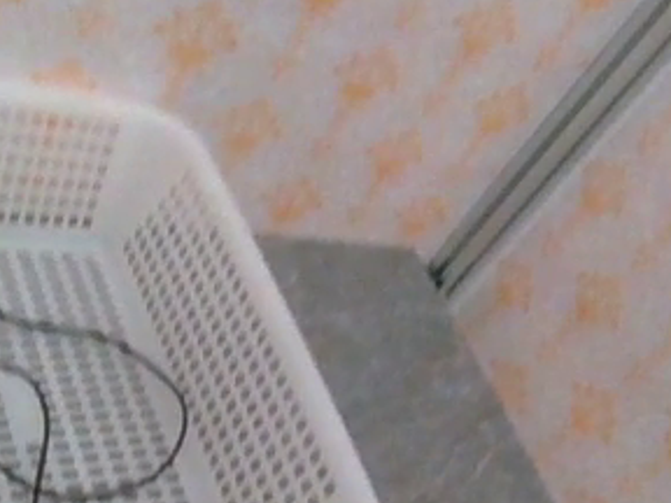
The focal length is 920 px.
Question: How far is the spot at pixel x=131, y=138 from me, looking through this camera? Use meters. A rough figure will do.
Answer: approx. 0.62 m

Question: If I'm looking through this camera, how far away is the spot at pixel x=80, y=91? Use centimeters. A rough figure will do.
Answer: approx. 60 cm

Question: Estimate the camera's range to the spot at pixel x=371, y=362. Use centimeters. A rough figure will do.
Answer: approx. 73 cm

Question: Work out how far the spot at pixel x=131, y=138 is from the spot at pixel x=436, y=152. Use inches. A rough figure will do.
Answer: approx. 11 in

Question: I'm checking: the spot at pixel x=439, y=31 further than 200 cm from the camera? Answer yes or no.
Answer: no

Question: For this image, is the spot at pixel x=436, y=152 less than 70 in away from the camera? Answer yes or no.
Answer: yes

